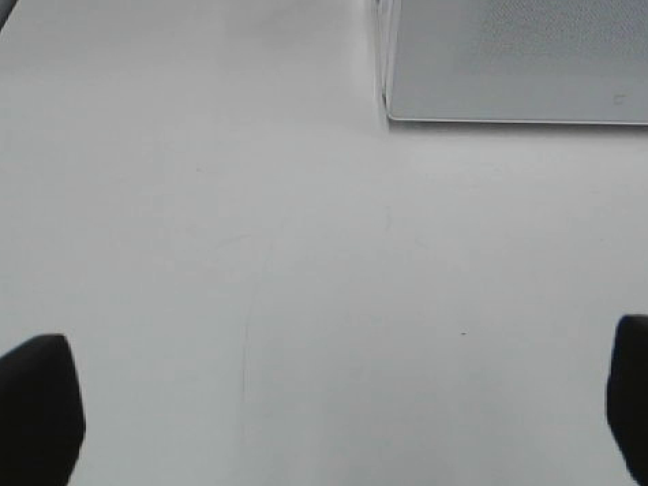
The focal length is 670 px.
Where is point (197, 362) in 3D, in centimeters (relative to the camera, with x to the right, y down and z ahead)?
(-7.5, 7.1, 40.5)

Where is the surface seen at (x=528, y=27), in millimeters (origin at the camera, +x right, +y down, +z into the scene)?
(142, -149, 461)

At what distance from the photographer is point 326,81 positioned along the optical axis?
0.582 metres

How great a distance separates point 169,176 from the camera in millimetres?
505

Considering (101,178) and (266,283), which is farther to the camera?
(101,178)

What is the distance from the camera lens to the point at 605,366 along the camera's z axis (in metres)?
0.403

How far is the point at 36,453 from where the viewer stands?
0.108 metres

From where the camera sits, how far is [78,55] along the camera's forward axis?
1.978ft

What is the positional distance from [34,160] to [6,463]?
0.460 m

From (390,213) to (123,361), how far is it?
8.06 inches

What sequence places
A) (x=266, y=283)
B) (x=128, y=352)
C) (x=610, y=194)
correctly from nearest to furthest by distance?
1. (x=128, y=352)
2. (x=266, y=283)
3. (x=610, y=194)

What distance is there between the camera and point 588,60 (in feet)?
1.580

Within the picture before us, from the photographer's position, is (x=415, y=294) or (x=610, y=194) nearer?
(x=415, y=294)

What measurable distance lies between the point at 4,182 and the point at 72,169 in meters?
0.047

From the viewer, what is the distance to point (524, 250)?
0.460m

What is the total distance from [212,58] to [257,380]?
32.6cm

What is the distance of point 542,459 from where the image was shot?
0.367m

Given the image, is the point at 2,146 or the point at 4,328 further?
the point at 2,146

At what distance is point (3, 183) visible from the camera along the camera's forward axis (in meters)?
0.500

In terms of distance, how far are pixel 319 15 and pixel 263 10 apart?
55 millimetres

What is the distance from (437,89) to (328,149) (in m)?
0.095

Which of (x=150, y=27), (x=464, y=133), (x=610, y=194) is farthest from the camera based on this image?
(x=150, y=27)

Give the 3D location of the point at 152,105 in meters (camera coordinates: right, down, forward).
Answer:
(-0.141, -0.113, 0.559)
